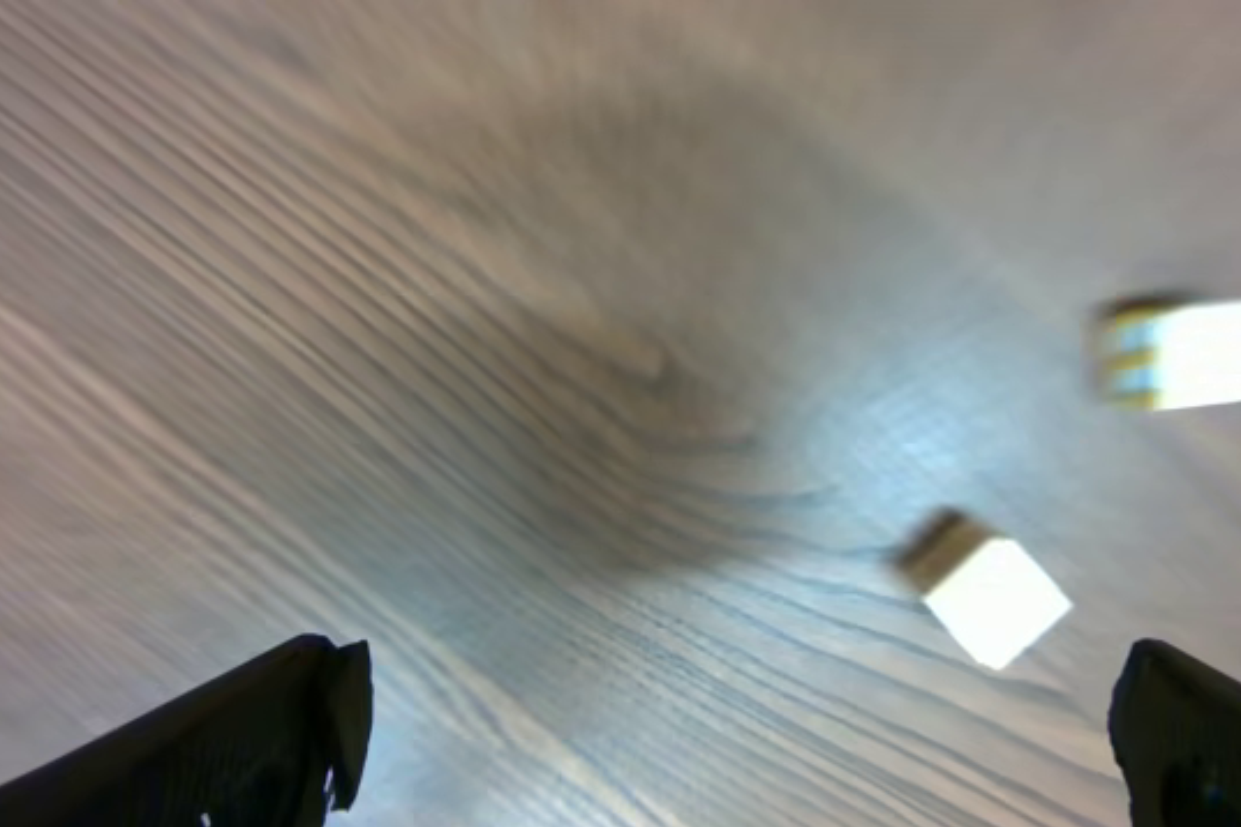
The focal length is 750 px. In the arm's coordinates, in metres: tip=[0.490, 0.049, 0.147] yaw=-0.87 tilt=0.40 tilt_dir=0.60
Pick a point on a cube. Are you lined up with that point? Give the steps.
Cube: at (1189, 354)
Going straight down, the gripper lands at: (687, 490)
Error right in the picture ≈ 0.148 m
Error up in the picture ≈ 0.047 m
Picture right, in the arm's axes = (cos(yaw), sin(yaw)) = (cos(-0.87), sin(-0.87)) = (0.645, -0.764)
Picture up, in the arm's axes = (-sin(yaw), cos(yaw)) = (0.764, 0.645)
Move = error right × picture right + error up × picture up = 0.148 × (0.645, -0.764) + 0.047 × (0.764, 0.645) = (0.131, -0.083) m
Target = tip + move = (0.490, 0.049) + (0.131, -0.083) = (0.621, -0.034) m
Distance to move = √(0.131² + (-0.083)²) = 0.155 m
Lined up (within 0.02 m)? 0.155 ≥ 0.02, so no
